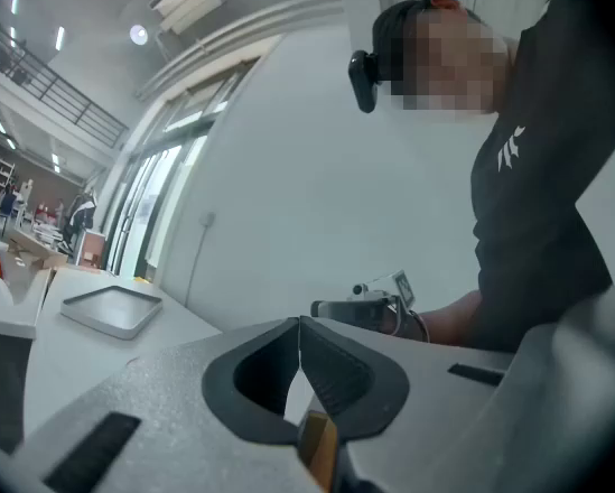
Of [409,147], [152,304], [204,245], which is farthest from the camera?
[204,245]

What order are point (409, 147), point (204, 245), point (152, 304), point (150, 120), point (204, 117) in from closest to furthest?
point (152, 304)
point (409, 147)
point (204, 245)
point (204, 117)
point (150, 120)

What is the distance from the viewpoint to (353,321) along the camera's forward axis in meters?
0.214

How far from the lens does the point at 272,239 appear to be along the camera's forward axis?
31.08 inches

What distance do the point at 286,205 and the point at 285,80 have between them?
129.2cm

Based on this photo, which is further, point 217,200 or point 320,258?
point 217,200

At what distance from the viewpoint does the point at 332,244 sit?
721 mm

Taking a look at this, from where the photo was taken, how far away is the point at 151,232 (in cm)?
145.3

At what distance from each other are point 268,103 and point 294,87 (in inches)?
10.02

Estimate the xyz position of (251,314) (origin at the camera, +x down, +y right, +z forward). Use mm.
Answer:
(318, -254, 733)

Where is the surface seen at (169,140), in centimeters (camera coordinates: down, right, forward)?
(-159.5, -206.8, 178.6)

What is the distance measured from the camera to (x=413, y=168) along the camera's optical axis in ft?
2.324

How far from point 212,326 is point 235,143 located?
1152mm

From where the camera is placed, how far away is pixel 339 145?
819 mm

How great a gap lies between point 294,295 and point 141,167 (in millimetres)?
3364

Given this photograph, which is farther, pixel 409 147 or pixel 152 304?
pixel 409 147

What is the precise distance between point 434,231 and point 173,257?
146.5 centimetres

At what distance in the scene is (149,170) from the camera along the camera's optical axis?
1770 millimetres

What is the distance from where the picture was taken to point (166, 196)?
1527mm

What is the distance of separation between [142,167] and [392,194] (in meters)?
3.523

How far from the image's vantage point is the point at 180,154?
1607 millimetres

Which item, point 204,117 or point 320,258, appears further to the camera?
point 204,117

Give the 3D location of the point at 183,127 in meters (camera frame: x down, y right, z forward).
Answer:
(-1.705, -1.758, 1.700)
